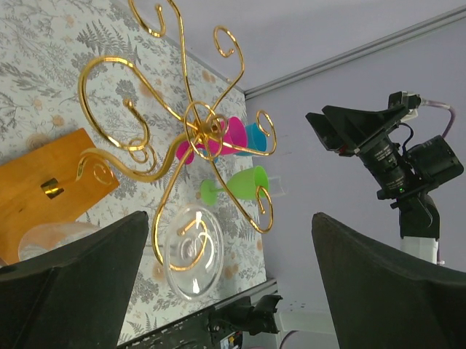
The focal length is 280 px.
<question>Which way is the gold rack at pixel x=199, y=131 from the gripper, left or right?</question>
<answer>left</answer>
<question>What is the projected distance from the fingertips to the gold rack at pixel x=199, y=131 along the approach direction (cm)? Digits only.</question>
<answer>12.1</answer>
